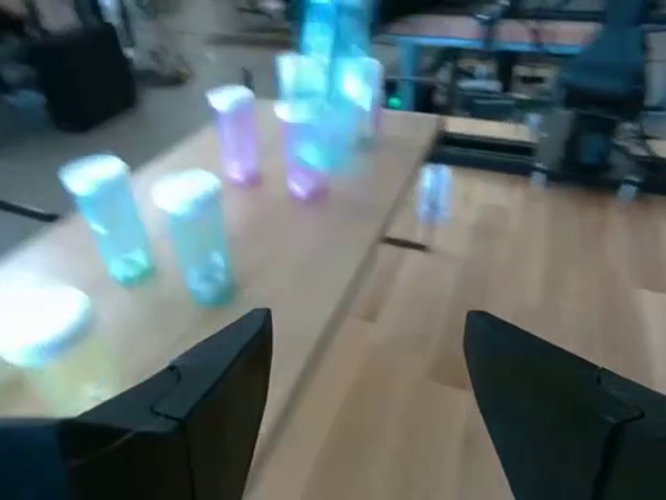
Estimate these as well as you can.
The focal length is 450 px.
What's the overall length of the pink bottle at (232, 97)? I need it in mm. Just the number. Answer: 66
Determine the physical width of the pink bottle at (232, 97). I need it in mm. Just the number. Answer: 25
